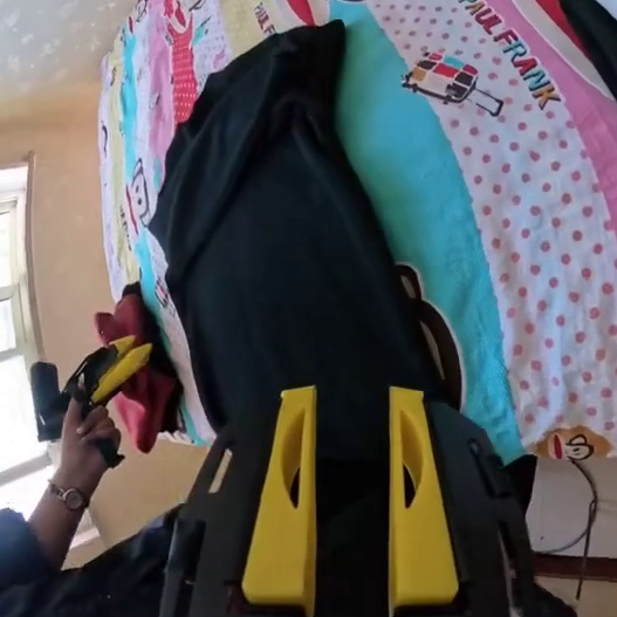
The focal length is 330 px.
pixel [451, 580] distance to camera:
1.8 inches
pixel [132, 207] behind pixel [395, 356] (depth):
20.3 inches
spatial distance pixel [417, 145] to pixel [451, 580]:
12.9 inches
